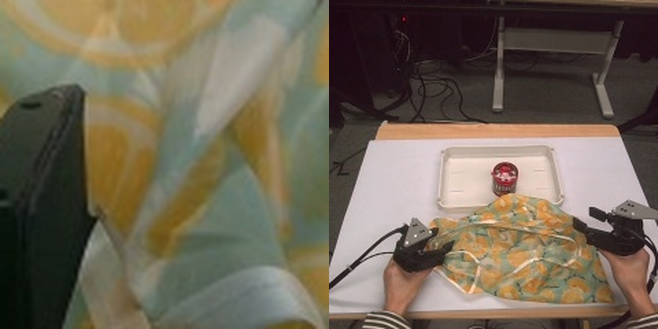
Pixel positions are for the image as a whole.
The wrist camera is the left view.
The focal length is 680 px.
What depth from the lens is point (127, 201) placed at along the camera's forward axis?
96 millimetres

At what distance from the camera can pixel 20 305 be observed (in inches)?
2.69

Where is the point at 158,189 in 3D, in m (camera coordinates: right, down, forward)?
(-0.001, 0.003, 0.098)

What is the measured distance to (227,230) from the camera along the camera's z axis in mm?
94

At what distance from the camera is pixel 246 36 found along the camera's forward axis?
9.8cm

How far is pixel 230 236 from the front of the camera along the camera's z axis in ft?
0.305

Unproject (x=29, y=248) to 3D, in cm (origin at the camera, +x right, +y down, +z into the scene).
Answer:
(-1.3, 0.8, 6.8)

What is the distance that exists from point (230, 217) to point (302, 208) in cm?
2.7

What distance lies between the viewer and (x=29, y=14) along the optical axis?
4.15 inches

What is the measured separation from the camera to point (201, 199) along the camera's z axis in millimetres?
98

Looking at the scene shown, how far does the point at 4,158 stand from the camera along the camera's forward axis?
0.074 m

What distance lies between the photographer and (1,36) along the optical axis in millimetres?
105

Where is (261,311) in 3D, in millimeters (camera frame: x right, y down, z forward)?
(11, 17, 81)

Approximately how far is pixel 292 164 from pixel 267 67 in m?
0.029
